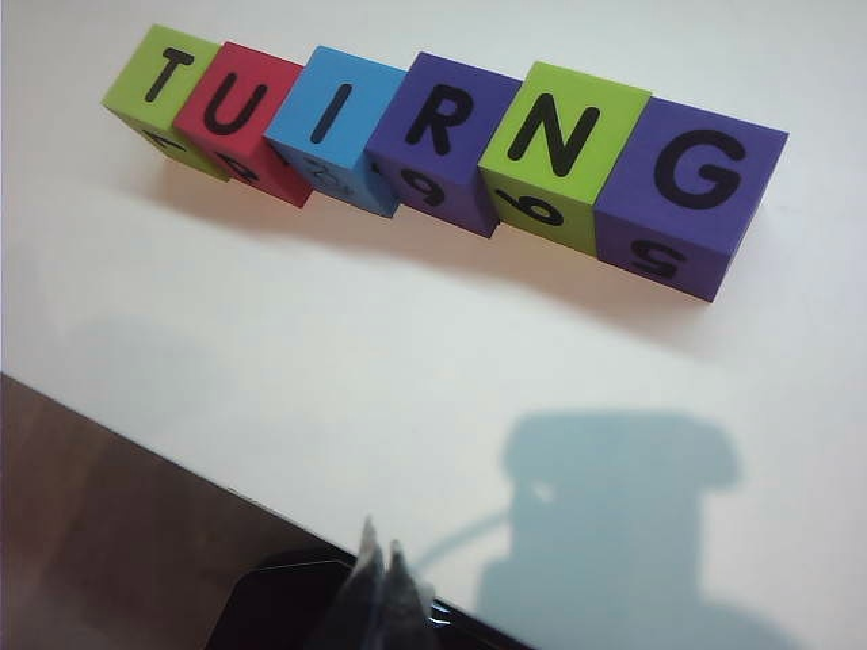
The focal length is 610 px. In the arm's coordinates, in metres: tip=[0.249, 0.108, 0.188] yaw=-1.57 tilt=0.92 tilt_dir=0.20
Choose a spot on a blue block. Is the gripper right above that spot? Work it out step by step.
Blue block: pixel (323, 125)
Going straight down, the gripper lands at: (530, 554)
Error right in the image ≈ -0.077 m
Error up in the image ≈ 0.174 m
Image right, in the arm's axes = (cos(yaw), sin(yaw)) = (cos(-1.57), sin(-1.57)) = (0.001, -1.000)
Image up, in the arm's axes = (-sin(yaw), cos(yaw)) = (1.000, 0.001)
Move = error right × image right + error up × image up = -0.077 × (0.001, -1.000) + 0.174 × (1.000, 0.001) = (0.174, 0.077) m
New position = tip + move = (0.249, 0.108) + (0.174, 0.077) = (0.423, 0.185) m
Distance to move = √(0.174² + 0.077²) = 0.190 m
Lined up (within 0.02 m)? 0.190 ≥ 0.02, so no
